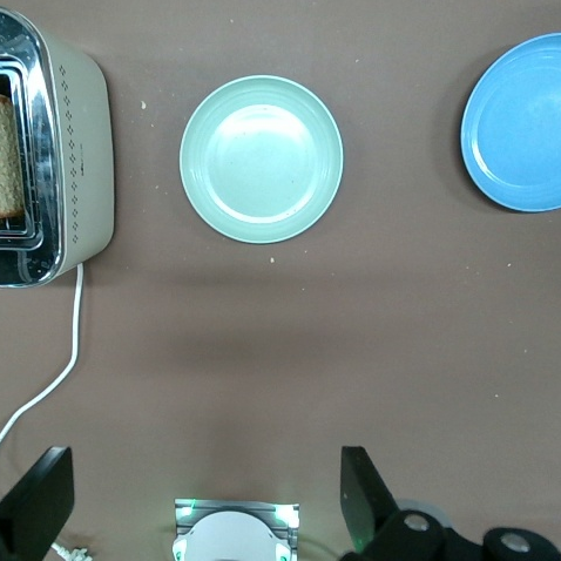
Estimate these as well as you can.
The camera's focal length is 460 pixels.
Query: Can you tell how far the mint-green plate @ x=261, y=156 is from the camera? [centimeters]
Result: 56.8
Query: narrower than 43 cm, the mint-green plate @ x=261, y=156?
Result: Yes.
